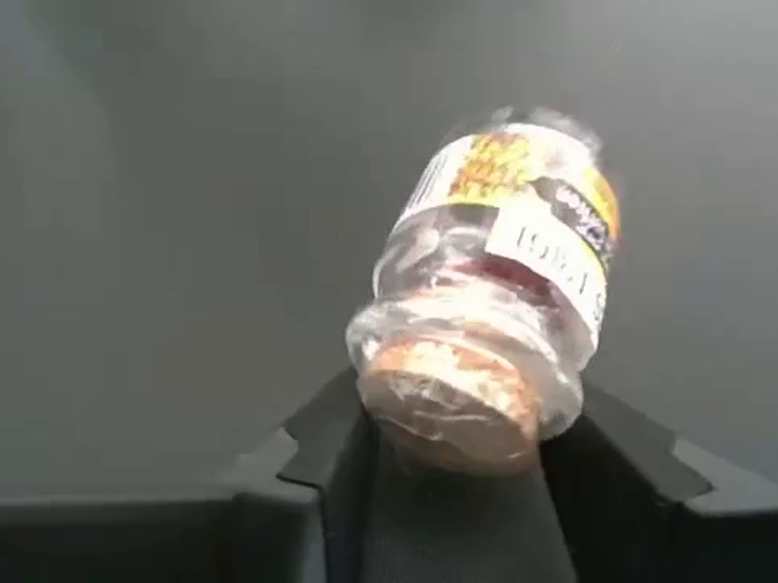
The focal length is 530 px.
The in-plane displacement between the gripper axis and the toppled jar near 487,292 amounts to 0.1 centimetres right and 2.6 centimetres up.
Measured from the camera, the toppled jar near 487,292 is 8.5 centimetres away.
